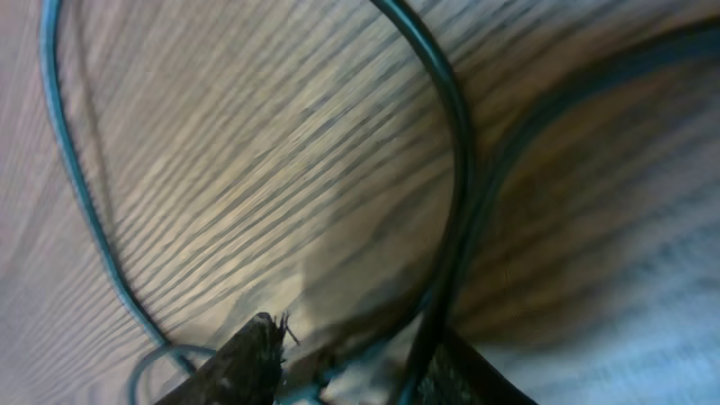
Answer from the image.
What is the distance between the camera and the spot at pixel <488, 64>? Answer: 72 mm
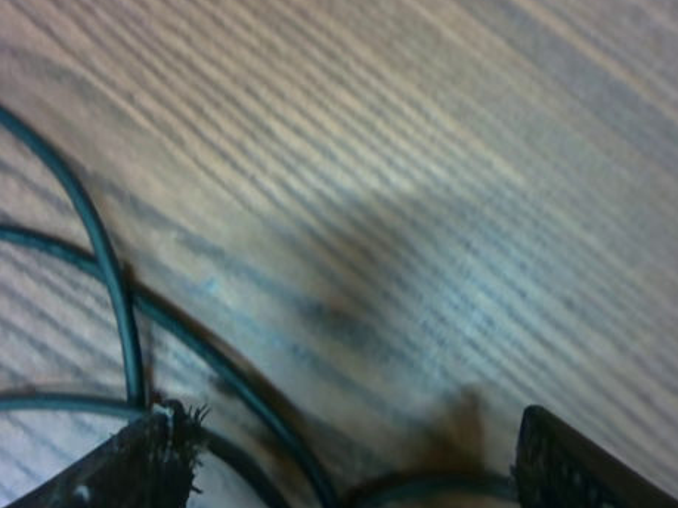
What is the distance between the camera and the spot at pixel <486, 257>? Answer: 121 mm
